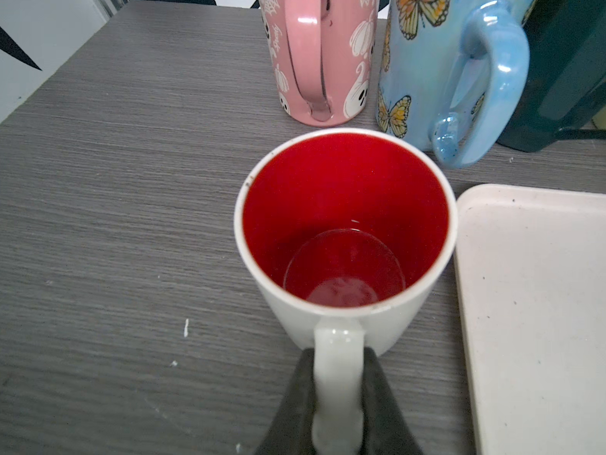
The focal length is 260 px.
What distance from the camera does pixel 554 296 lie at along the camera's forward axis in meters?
0.145

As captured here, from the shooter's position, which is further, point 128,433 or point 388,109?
point 388,109

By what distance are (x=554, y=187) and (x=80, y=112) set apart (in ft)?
1.422

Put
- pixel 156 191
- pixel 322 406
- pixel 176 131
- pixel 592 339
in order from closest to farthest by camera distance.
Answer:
1. pixel 322 406
2. pixel 592 339
3. pixel 156 191
4. pixel 176 131

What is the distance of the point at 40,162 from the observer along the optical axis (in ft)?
0.817

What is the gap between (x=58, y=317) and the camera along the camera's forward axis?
18.4 cm

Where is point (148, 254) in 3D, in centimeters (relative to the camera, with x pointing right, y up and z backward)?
(-10.6, -1.7, -19.6)

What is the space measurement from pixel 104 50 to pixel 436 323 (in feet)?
1.431

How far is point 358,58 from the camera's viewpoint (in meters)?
0.182

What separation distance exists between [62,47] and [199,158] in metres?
0.320

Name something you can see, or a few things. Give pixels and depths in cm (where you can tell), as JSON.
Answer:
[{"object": "grey table", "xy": [117, 197], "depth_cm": 22.3}, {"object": "cream tray", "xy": [575, 316], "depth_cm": 13.9}, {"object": "pink mug", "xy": [317, 57], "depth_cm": 13.5}, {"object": "butterfly mug", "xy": [416, 77], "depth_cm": 15.9}, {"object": "red-lined mug", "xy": [344, 236]}]

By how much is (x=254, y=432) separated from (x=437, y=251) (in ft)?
0.419

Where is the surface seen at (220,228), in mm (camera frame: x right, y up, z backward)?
(-59, 0, -199)

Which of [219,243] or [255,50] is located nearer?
[219,243]

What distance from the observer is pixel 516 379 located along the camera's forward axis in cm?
13.0

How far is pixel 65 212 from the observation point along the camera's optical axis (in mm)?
222

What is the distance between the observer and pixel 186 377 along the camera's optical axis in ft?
0.517

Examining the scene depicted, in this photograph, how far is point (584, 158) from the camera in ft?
0.626
